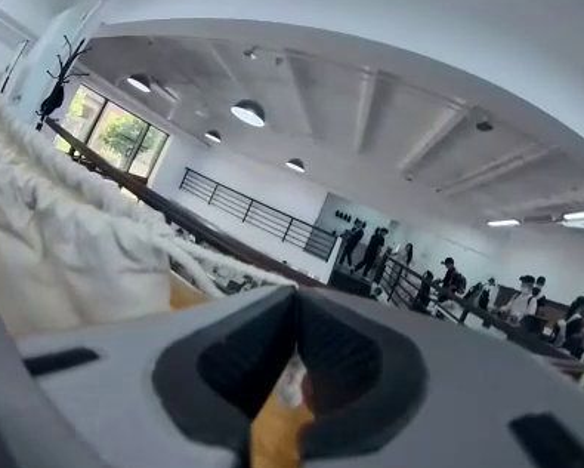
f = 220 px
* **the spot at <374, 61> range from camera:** 891 mm
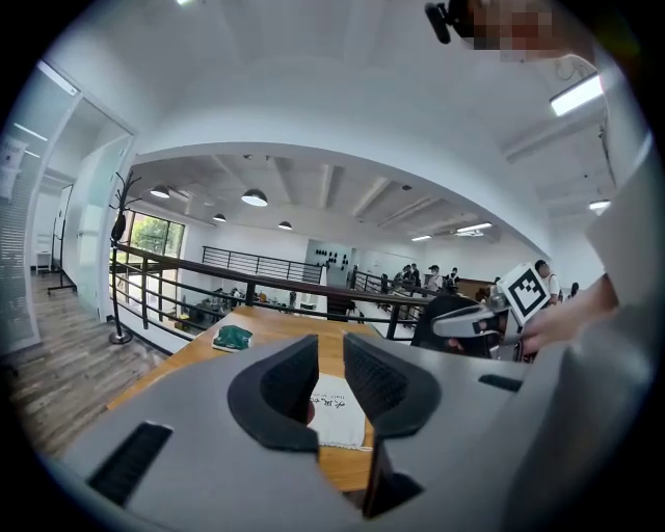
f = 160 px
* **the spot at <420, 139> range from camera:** 1264 mm
